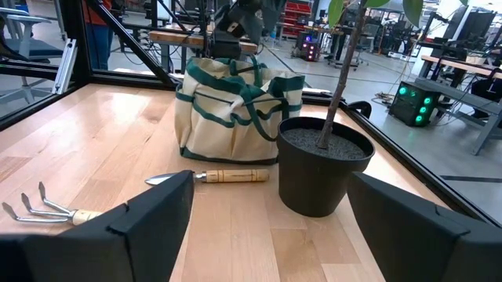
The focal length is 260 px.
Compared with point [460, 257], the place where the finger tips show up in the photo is higher.
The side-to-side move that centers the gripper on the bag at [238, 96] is 0.03 m left.
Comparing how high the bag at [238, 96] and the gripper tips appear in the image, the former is higher.
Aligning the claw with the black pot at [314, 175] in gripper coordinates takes 0.06 m right and 0.08 m down.
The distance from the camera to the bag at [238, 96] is 0.33 m.
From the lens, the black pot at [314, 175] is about 0.29 m away.
